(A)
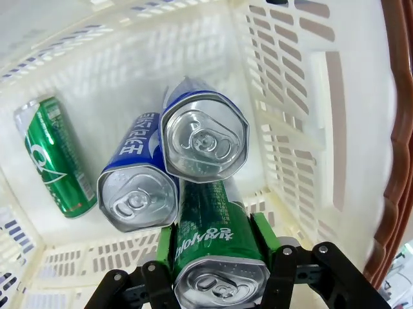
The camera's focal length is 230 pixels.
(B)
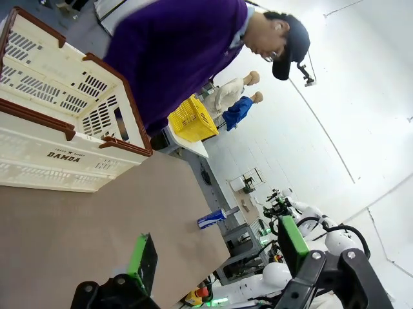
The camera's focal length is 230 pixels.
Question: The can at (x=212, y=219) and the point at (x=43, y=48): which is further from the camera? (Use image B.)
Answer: the can at (x=212, y=219)

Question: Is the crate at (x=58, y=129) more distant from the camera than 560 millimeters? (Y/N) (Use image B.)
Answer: N

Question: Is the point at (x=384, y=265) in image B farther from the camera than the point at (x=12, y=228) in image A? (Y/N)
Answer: Y

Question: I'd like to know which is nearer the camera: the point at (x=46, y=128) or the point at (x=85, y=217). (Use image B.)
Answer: the point at (x=46, y=128)

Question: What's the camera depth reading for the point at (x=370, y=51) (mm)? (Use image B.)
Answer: 3025 millimeters

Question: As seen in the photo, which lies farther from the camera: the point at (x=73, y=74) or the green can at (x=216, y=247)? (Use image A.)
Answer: the point at (x=73, y=74)

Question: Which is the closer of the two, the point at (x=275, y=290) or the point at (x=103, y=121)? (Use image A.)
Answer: the point at (x=275, y=290)

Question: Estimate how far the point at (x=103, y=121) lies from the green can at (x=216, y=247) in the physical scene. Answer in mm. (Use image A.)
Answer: 190 millimeters

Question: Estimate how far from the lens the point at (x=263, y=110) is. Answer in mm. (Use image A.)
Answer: 237 millimeters

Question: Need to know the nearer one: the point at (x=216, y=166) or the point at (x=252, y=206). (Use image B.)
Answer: the point at (x=252, y=206)

